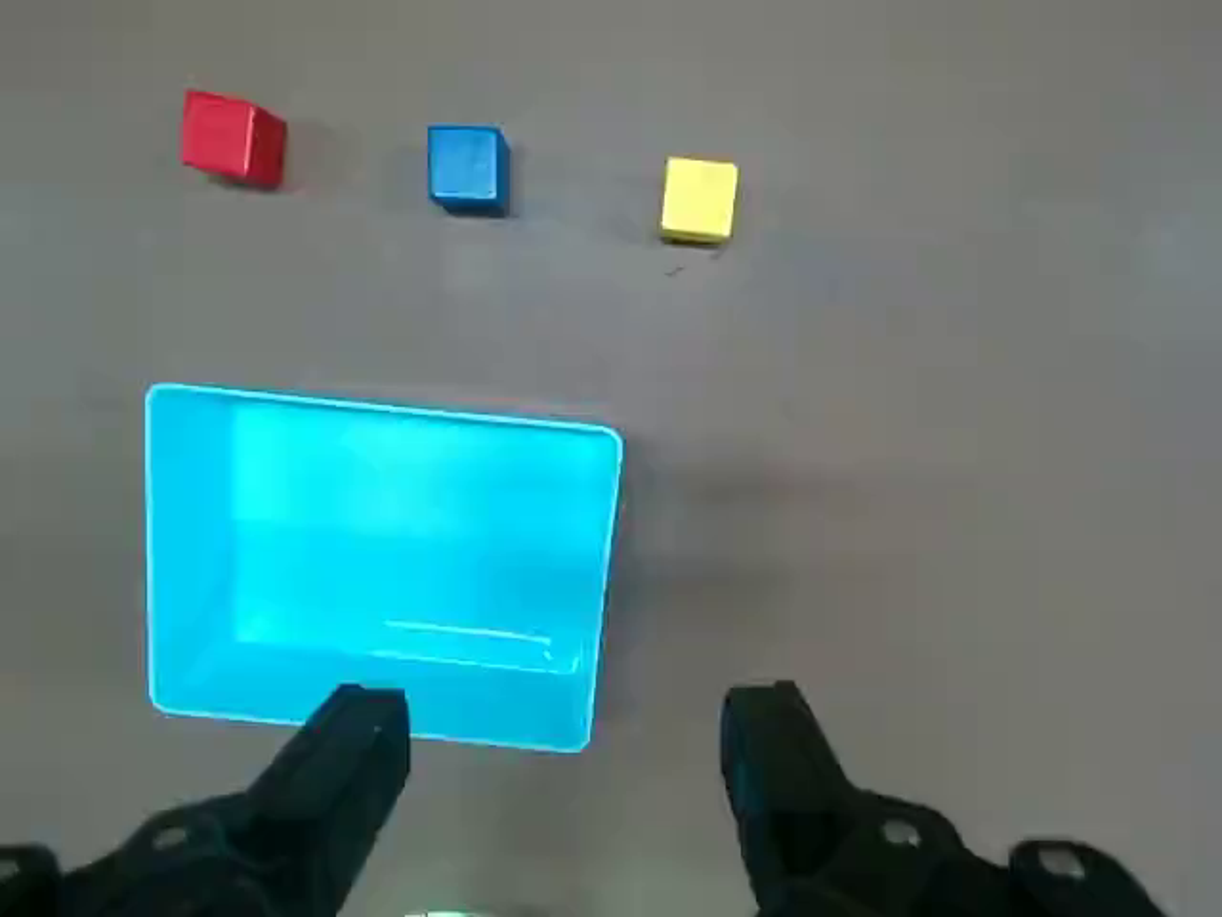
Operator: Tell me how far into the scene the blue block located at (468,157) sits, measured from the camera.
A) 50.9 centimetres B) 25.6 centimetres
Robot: A
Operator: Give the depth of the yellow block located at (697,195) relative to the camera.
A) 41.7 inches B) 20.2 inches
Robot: B
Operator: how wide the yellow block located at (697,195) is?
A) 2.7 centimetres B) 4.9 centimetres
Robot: B
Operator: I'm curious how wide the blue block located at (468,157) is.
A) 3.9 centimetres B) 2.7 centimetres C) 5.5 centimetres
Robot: C
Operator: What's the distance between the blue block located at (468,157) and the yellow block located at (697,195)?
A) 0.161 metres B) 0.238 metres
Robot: A
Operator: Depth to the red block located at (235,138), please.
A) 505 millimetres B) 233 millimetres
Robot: A
